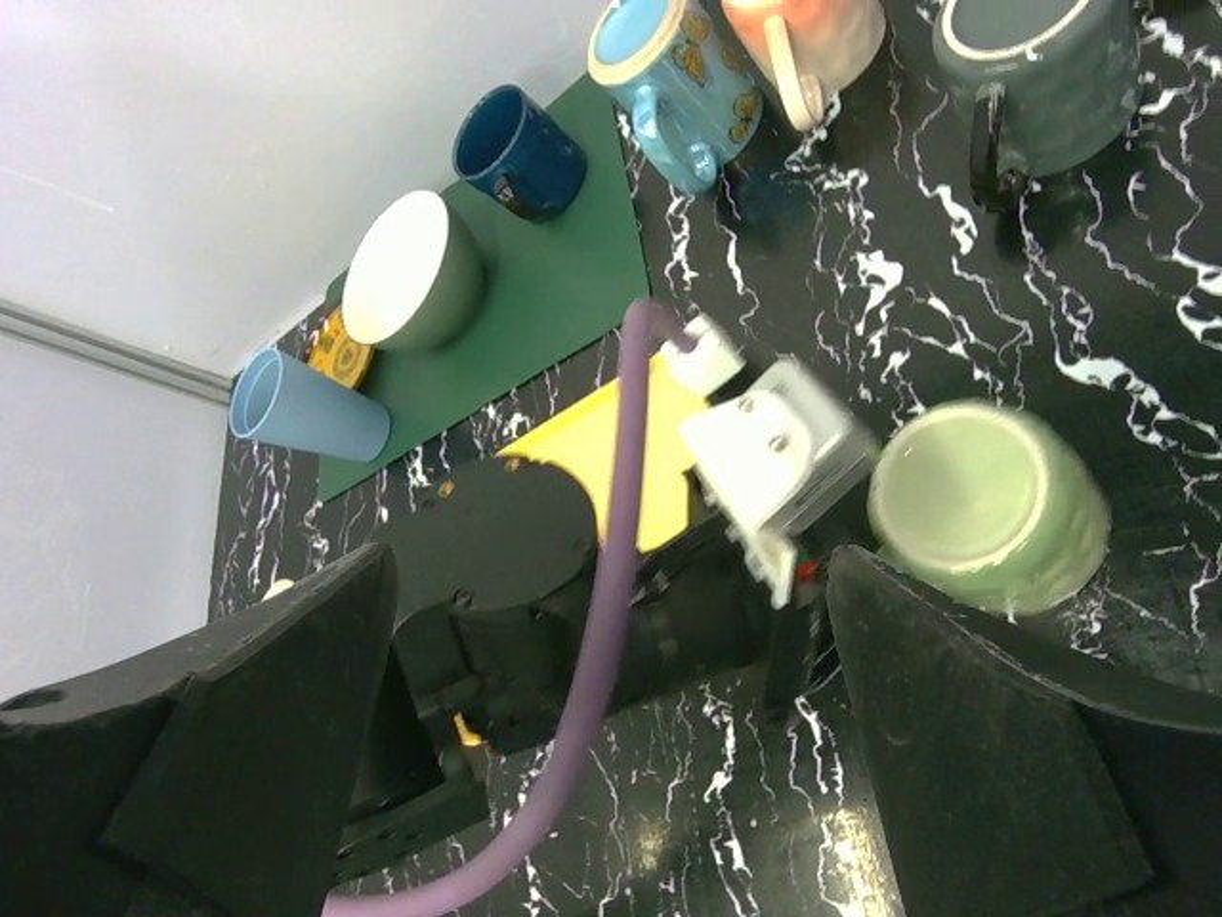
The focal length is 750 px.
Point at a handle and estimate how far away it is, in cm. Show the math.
Pixel: (690, 170)
Endpoints: (634, 105), (710, 186)
Size in pixels = √((710 − 634)² + (186 − 105)²) = 111 px
Real size ≈ 7.9 cm
Distance from the camera = focal length × real size / size in pixels = 750 × 7.9 / 111 = 53.4 cm
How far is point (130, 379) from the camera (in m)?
0.962
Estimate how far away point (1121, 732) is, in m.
0.062
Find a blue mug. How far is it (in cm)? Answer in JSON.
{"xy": [690, 96], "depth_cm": 51.4}
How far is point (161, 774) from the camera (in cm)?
7.3
